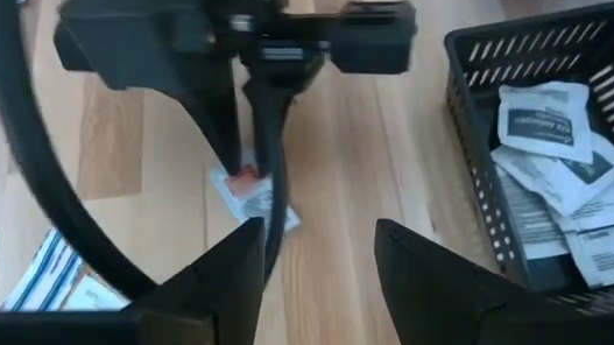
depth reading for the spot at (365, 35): 163mm
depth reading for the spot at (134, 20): 126mm
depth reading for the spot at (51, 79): 272mm
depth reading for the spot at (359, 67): 171mm
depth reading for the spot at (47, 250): 234mm
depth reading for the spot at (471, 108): 196mm
